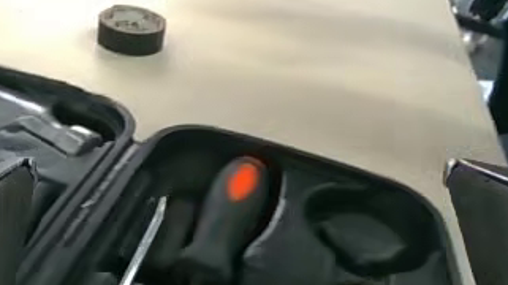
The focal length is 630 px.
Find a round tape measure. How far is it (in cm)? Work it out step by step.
Position in the image: (132, 30)
Edges: (99, 26), (163, 35)
Size in the image = sqrt((163 - 99)**2 + (35 - 26)**2) = 65 px
Real size ~ 4.6 cm
Distance from the camera = focal length * real size / size in the image = 630 * 4.6 / 65 = 44.6 cm
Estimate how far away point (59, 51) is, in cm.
42.5
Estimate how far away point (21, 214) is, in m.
0.100
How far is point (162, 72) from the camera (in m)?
0.425
